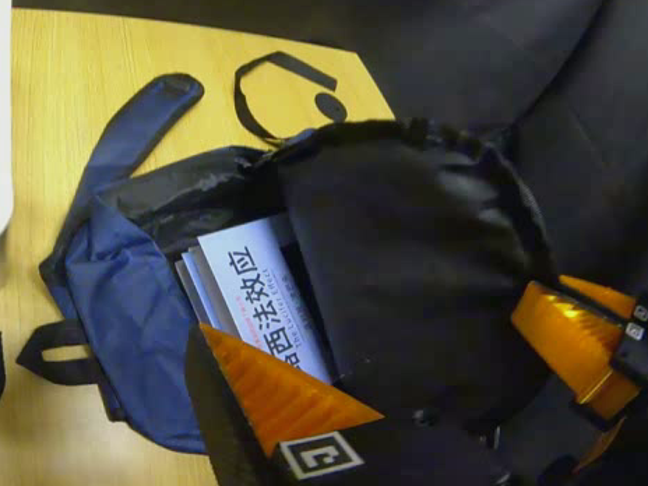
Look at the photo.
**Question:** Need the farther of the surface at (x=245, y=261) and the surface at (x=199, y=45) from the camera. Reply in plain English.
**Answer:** I'd go with the surface at (x=199, y=45).

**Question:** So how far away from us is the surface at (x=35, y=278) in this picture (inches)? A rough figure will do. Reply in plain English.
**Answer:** Its depth is about 12in.

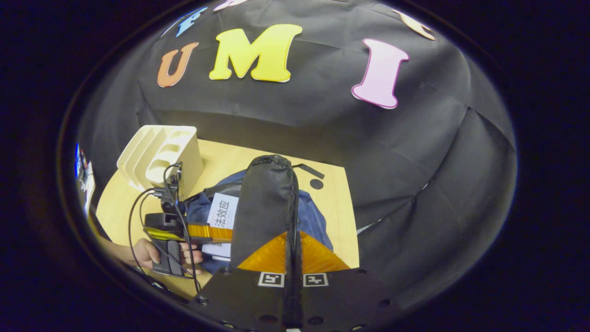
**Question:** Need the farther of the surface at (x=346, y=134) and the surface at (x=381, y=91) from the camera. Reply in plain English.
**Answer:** I'd go with the surface at (x=346, y=134).

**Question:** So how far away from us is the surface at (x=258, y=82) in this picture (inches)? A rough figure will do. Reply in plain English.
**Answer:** Its depth is about 18in.

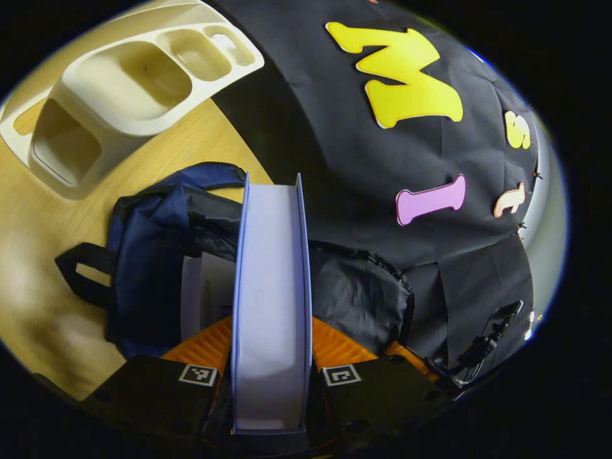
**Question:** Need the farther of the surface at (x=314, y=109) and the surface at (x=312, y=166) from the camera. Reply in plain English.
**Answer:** I'd go with the surface at (x=312, y=166).

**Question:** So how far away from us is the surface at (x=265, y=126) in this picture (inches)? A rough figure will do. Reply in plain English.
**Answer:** Its depth is about 16in.

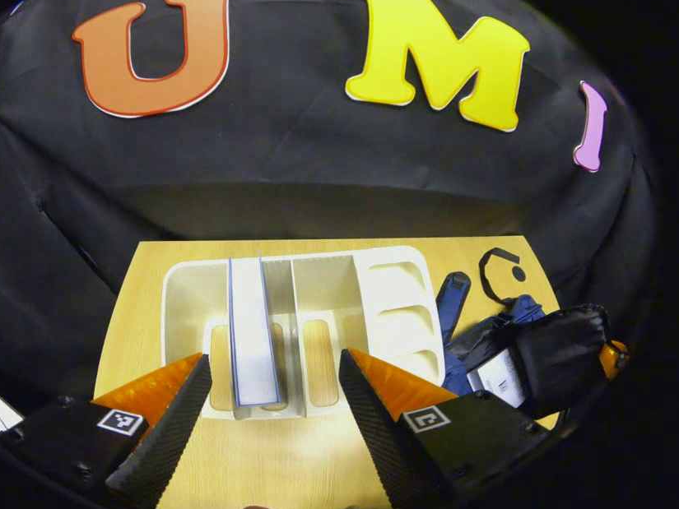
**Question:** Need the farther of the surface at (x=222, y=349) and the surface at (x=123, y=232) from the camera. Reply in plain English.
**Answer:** I'd go with the surface at (x=123, y=232).

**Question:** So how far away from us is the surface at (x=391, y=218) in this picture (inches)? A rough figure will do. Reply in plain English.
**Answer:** Its depth is about 22in.

